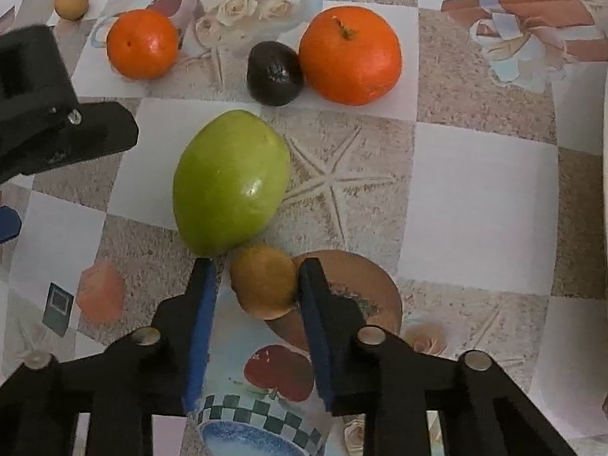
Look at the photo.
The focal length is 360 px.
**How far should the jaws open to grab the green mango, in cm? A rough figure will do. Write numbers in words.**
four centimetres

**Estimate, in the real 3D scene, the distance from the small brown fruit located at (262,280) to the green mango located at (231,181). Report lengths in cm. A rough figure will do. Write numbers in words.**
three centimetres

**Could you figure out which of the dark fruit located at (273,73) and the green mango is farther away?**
the dark fruit

